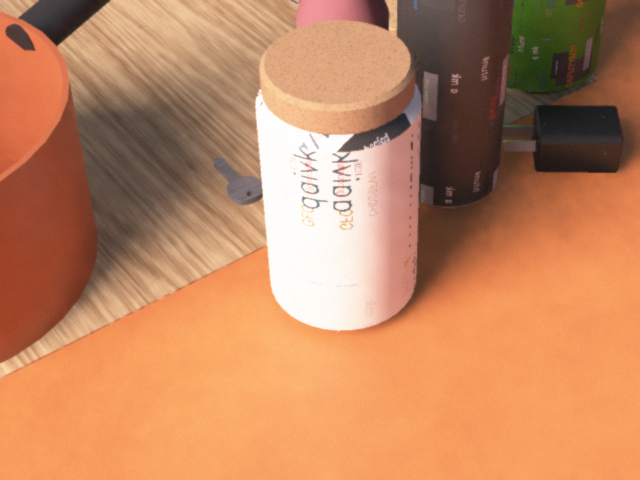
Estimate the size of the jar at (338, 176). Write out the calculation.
Actual size ~ 13.7 cm
Edge pixels: (338, 20), (338, 329)
Apparent size = 329 - 20 = 309 px
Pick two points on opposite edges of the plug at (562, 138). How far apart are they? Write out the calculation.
Actual size ~ 3.5 cm
Edge pixels: (562, 105), (562, 171)
Apparent size = 171 - 105 = 66 px
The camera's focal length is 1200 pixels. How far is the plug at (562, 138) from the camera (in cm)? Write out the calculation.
Distance = focal length * actual size / apparent size = 1200 * 3.5 / 66 = 63.6 cm
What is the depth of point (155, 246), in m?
0.589
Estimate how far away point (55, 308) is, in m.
0.547
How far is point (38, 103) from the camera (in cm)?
59.5
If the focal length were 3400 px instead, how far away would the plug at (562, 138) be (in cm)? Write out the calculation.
Distance = focal length * actual size / apparent size = 3400 * 3.5 / 66 = 180.3 cm
